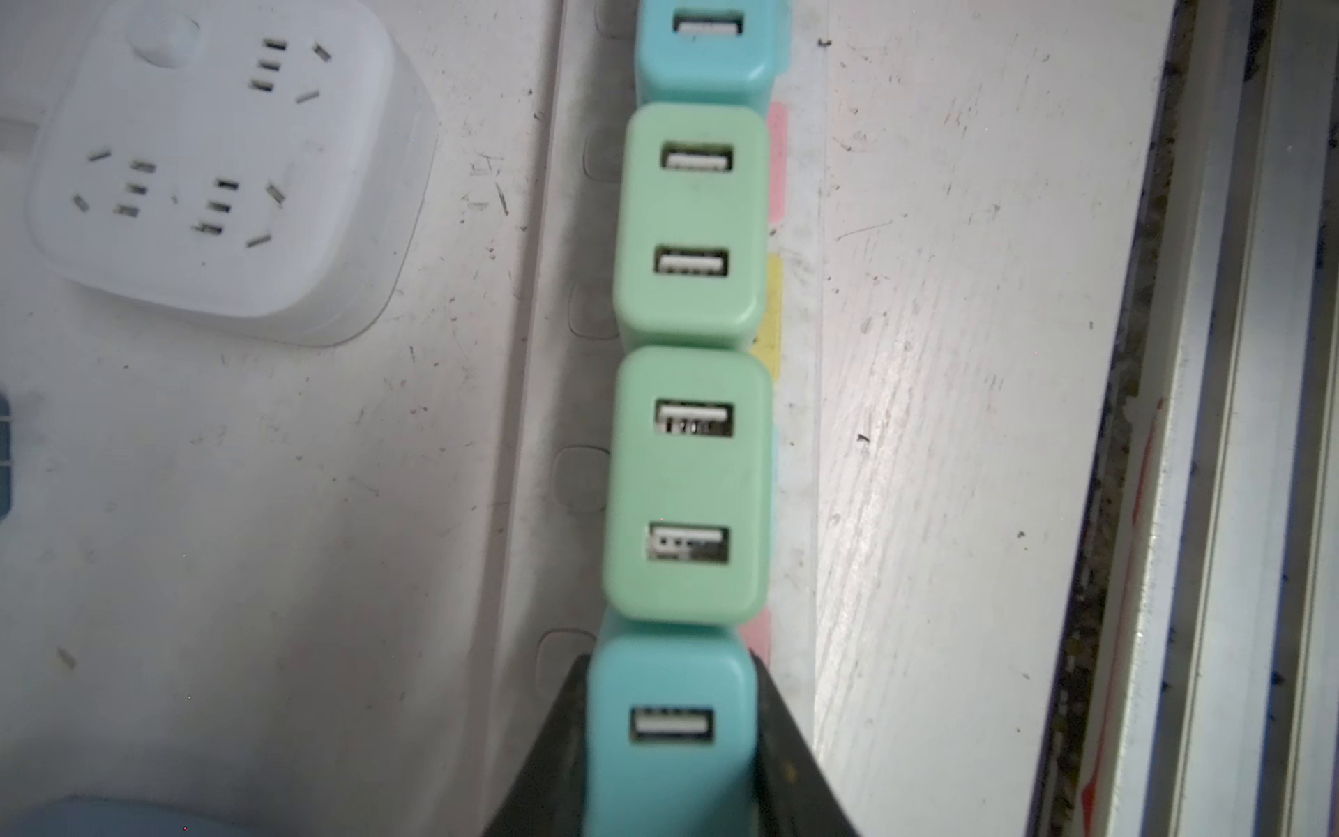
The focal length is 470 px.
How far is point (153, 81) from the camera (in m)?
0.135
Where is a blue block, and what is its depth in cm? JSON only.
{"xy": [713, 47], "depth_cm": 8.4}
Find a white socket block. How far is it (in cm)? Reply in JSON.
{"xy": [239, 137], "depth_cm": 13.2}
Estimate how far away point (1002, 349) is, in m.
0.153
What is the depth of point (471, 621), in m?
0.143
